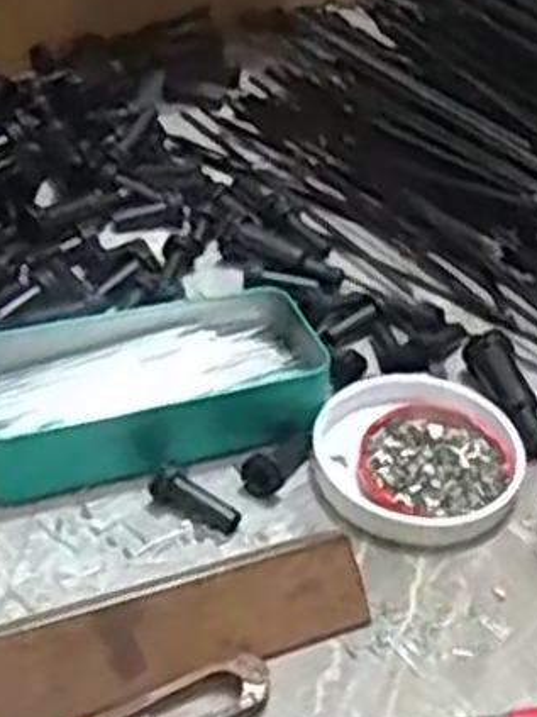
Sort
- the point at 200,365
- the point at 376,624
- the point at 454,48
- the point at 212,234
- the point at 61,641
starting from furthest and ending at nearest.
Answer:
1. the point at 454,48
2. the point at 212,234
3. the point at 200,365
4. the point at 376,624
5. the point at 61,641

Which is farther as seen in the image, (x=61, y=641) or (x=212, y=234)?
(x=212, y=234)

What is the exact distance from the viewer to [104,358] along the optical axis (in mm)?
510

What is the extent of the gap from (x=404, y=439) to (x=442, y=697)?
12.5cm

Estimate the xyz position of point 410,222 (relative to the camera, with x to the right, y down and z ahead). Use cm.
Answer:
(7.9, -7.5, 63.8)

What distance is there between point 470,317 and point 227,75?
0.296 m

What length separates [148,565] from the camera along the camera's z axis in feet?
1.458

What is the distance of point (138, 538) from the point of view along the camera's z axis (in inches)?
17.87

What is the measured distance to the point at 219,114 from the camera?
72.1cm

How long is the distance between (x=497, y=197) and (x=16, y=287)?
0.852 ft

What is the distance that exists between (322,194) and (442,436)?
212 mm

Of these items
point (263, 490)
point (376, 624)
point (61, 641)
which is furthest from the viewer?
point (263, 490)

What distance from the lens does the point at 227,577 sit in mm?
408

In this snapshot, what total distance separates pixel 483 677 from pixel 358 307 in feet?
0.710

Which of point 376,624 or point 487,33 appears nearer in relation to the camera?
point 376,624

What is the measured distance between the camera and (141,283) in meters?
0.566

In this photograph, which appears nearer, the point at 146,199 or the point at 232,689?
the point at 232,689

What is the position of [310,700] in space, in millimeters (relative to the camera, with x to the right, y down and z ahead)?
(15, 121, 397)

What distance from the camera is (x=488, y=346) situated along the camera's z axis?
1.753 ft

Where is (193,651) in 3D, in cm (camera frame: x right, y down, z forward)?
(-2.6, 10.3, 39.6)

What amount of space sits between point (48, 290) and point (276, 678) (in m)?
0.241

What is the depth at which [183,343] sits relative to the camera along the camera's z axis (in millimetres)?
523

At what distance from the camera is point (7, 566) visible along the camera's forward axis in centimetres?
44.0
